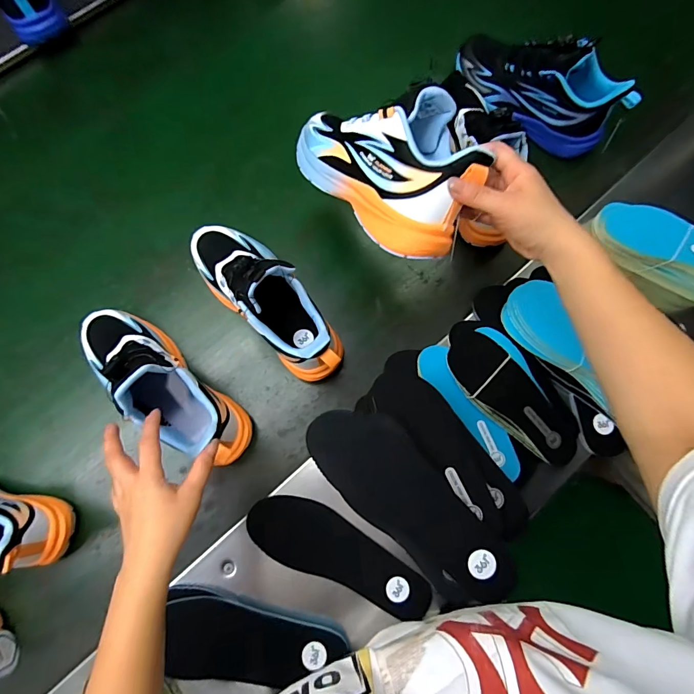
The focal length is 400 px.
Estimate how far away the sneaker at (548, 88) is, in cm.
58.4
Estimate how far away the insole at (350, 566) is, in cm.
49.1
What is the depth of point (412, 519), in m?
0.398
